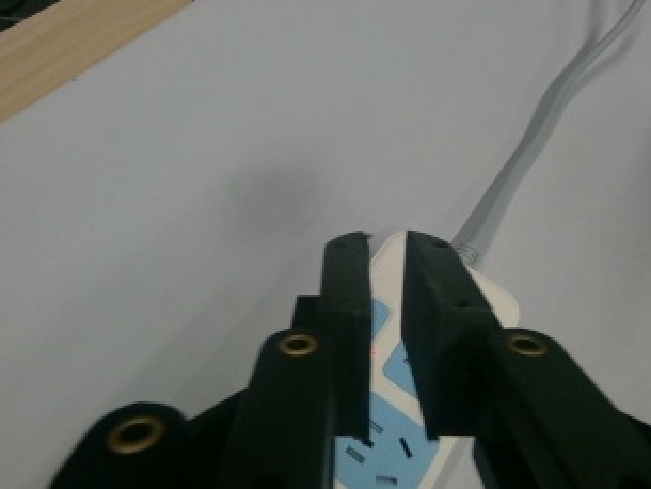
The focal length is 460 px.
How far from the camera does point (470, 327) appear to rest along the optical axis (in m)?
0.077

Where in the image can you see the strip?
[494, 293]

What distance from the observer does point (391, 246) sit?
218mm

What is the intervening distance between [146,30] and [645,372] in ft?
1.210

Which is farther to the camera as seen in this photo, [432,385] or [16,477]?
[16,477]

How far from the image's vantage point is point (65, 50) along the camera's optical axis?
0.334 meters

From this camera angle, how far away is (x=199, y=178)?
266mm

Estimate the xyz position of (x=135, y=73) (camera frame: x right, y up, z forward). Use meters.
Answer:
(-0.122, 0.110, 0.301)

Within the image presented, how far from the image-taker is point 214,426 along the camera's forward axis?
66 millimetres

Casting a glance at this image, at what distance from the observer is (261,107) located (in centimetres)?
29.4

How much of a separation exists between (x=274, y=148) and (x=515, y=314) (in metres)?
0.164

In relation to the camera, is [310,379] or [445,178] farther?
[445,178]

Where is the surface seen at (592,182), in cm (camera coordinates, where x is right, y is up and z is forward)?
(16.8, 3.9, 28.3)

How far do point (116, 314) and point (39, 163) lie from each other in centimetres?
10.7

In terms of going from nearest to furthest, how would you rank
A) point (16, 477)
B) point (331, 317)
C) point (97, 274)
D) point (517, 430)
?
point (517, 430)
point (331, 317)
point (16, 477)
point (97, 274)

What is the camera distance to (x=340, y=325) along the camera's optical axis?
79 millimetres

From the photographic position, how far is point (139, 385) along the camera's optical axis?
210 millimetres

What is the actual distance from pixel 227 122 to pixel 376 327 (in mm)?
163
